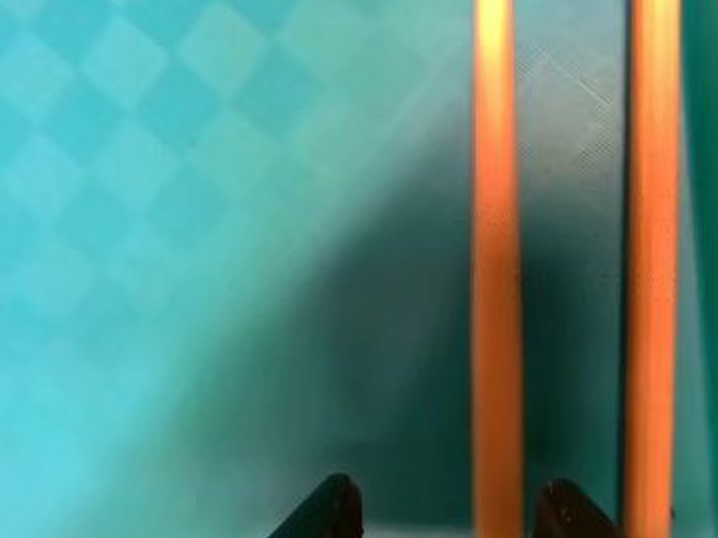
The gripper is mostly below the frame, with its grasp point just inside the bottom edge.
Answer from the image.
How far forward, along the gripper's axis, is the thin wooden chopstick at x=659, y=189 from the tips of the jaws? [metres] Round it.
0.02 m
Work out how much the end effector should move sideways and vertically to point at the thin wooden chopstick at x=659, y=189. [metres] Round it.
right: 0.03 m, up: 0.04 m
